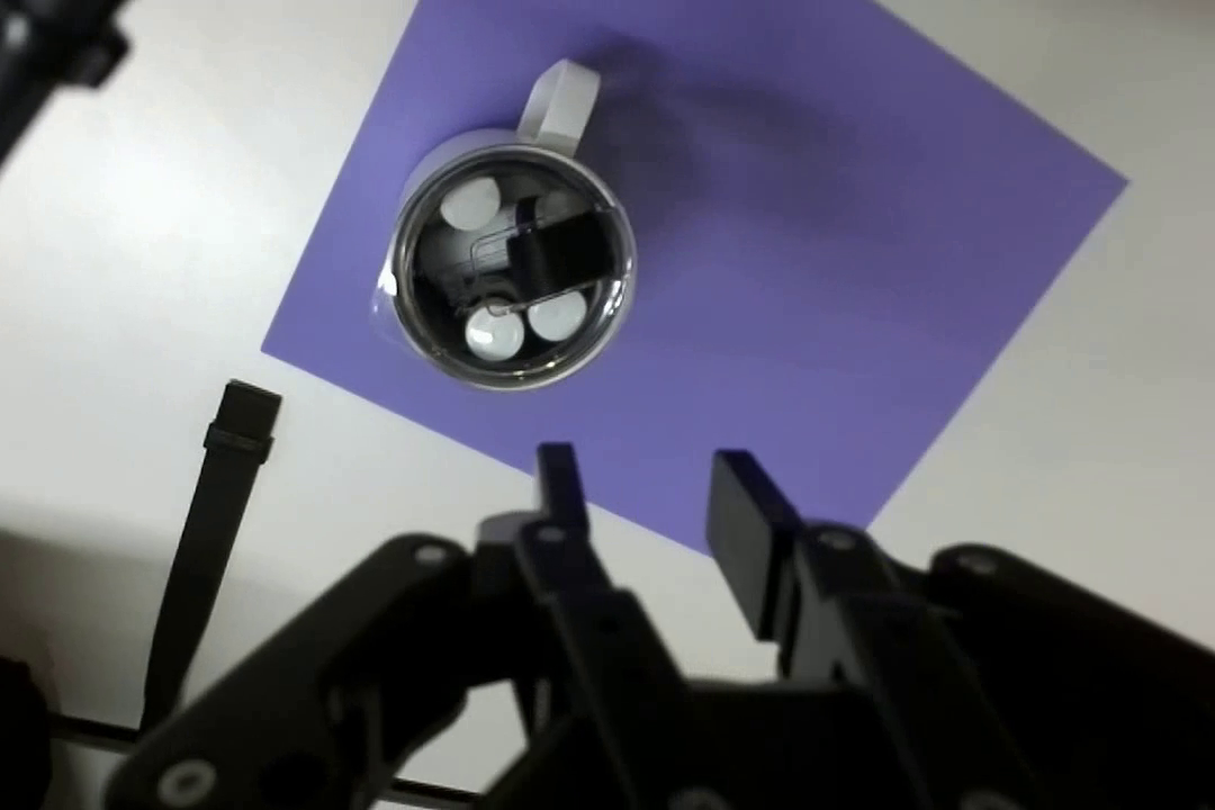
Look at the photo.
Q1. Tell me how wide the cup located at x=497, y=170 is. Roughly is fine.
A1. 8 cm

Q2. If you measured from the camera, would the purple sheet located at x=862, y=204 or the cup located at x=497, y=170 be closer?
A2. The cup

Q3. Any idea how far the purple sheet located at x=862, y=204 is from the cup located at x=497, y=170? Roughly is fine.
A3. 20 cm

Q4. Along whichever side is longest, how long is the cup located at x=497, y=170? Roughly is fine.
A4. 12 cm

